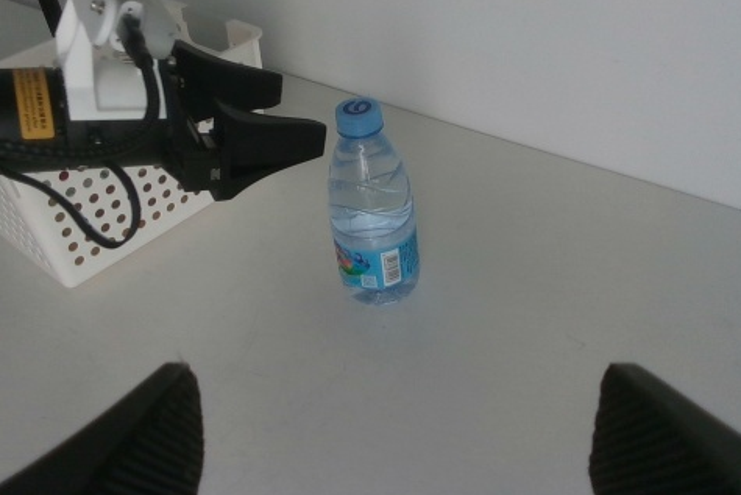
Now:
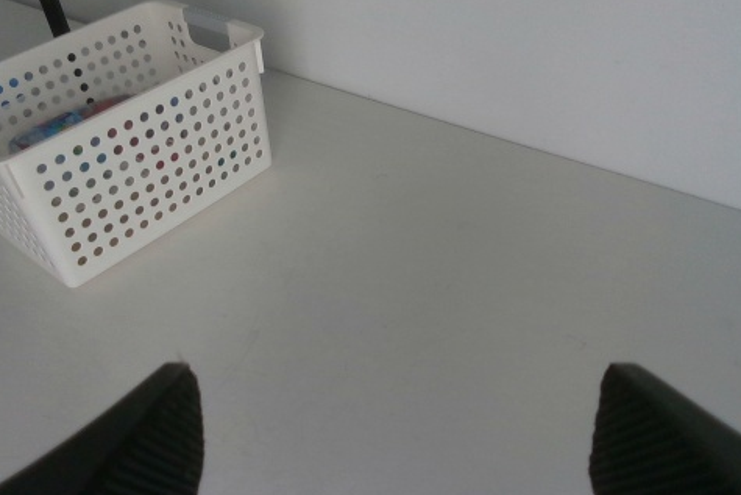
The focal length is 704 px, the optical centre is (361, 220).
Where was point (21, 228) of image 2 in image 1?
[18, 228]
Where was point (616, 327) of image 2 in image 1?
[615, 327]
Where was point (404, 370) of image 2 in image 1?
[403, 371]
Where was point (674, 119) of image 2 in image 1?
[673, 119]
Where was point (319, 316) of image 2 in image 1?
[317, 316]
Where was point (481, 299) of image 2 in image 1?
[479, 299]
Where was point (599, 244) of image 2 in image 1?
[598, 244]
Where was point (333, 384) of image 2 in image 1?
[331, 385]
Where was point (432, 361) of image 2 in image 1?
[431, 361]
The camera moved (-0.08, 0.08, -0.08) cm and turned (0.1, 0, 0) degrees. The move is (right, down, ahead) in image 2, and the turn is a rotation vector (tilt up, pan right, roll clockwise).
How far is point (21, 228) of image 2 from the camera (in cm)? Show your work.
Match in image 1: (18, 228)
Lens distortion: small
Without the rotation = (18, 228) rotated by (-0.1, 0, 0) degrees = (18, 229)
Parallax in x = 18 - 21 = -3 px, too small to triangulate
Depth ≈ 57.8 cm
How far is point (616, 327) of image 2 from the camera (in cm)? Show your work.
Match in image 1: (615, 327)
Lens distortion: small
Without the rotation = (615, 327) rotated by (-0.1, 0, 0) degrees = (615, 328)
Parallax in x = 615 - 616 = -1 px, too small to triangulate
Depth ≈ 52.7 cm
